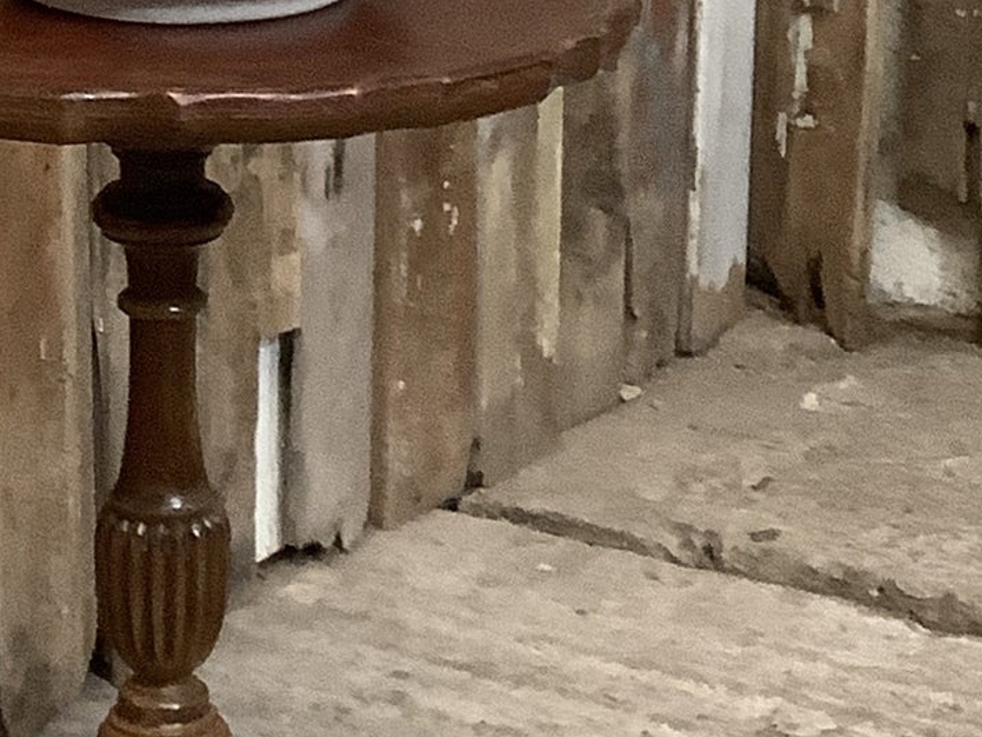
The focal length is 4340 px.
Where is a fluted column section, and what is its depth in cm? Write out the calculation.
Location: (162, 442)
Edges: (162, 155), (162, 718)
Apparent span = 718 - 155 = 563 px
Real span ≈ 21.8 cm
Distance from the camera = focal length × real span / apparent span = 4340 × 21.8 / 563 = 168.0 cm
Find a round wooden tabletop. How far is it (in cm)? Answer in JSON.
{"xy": [159, 86], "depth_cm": 148.4}
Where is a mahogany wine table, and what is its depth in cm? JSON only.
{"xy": [164, 505], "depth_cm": 167.7}
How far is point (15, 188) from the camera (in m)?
2.02
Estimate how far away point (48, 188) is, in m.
2.04
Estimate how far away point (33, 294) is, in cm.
204.0
